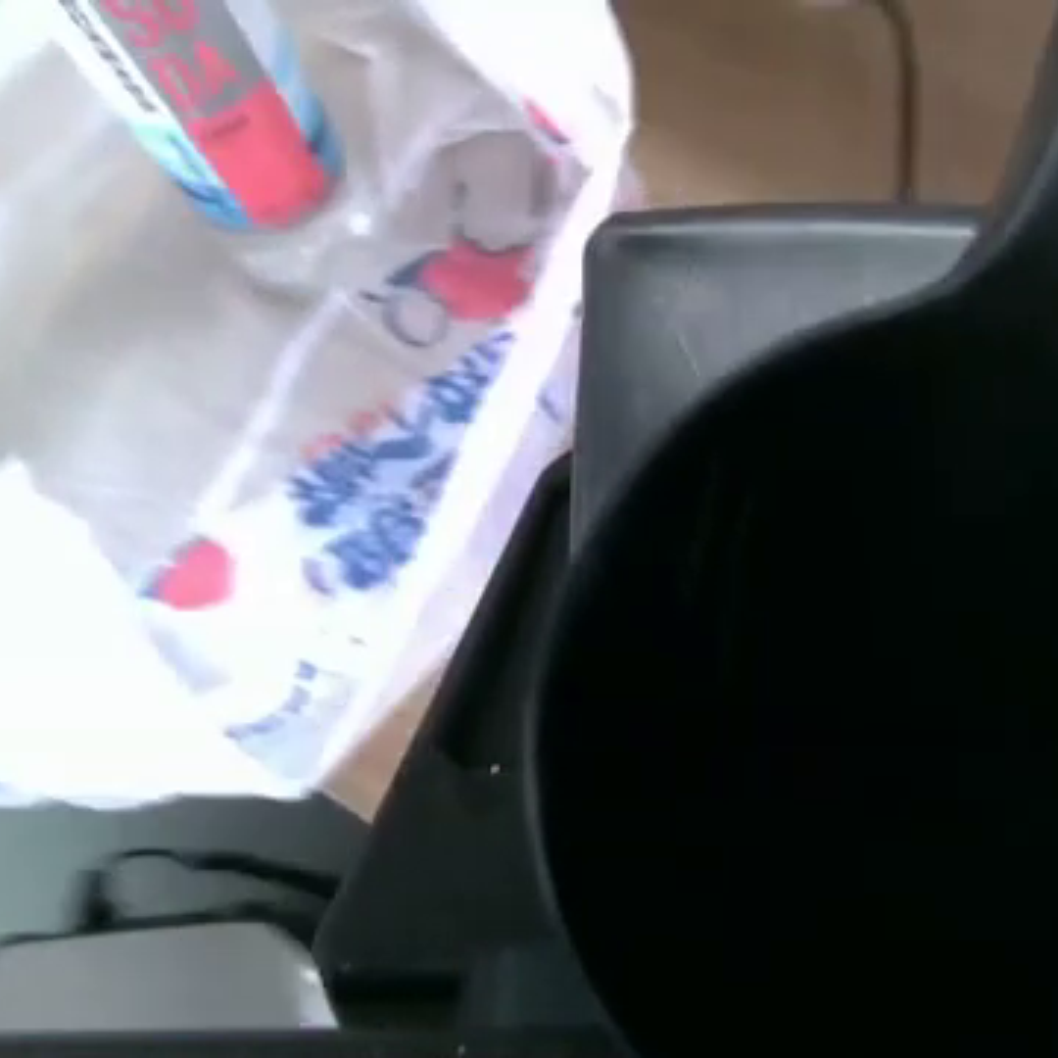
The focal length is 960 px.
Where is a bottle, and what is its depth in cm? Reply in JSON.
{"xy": [189, 63], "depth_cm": 26.6}
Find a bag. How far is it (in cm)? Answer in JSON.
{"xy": [130, 486], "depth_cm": 35.9}
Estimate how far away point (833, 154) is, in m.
0.379
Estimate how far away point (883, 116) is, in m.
0.381
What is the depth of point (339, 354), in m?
0.368
